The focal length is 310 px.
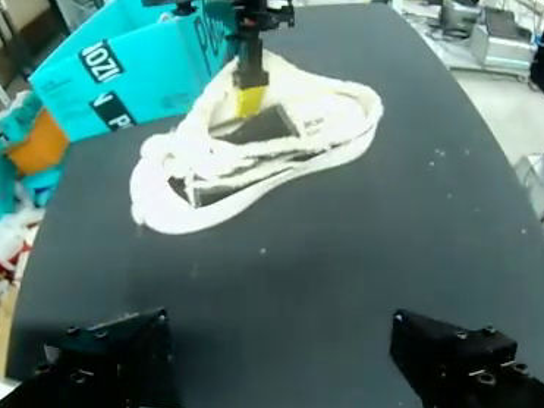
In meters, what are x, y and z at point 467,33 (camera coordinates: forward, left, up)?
(1.735, -1.460, 1.299)

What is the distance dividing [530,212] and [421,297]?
0.608 ft

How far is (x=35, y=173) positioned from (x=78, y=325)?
155.2 cm

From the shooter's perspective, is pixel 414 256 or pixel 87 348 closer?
pixel 87 348

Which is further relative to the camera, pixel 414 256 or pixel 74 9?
pixel 74 9

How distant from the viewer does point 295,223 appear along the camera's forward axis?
0.317 meters

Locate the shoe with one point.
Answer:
(314,134)

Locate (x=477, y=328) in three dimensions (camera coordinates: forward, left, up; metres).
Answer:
(0.220, -0.186, -0.112)

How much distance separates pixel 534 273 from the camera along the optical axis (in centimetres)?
23.2

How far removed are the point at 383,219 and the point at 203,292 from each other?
0.638 feet

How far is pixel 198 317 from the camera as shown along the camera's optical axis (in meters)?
0.275

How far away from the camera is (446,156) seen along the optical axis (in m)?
0.335

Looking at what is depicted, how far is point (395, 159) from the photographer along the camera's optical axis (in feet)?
1.130

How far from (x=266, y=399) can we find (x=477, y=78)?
209.5cm

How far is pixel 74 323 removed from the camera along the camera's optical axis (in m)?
0.286

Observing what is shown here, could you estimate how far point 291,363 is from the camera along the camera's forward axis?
0.238m

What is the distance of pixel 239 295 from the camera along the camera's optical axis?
0.924 feet
